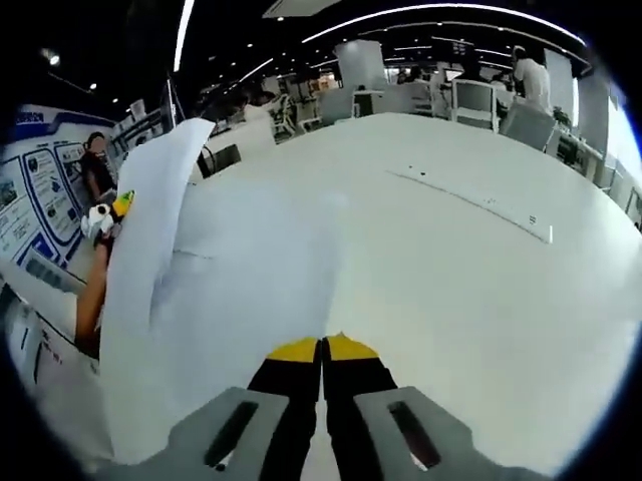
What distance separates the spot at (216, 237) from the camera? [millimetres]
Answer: 290 millimetres from the camera.
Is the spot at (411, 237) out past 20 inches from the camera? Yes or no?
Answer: No
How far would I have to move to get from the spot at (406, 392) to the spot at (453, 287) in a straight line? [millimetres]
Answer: ~127 millimetres
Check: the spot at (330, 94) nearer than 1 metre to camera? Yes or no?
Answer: No
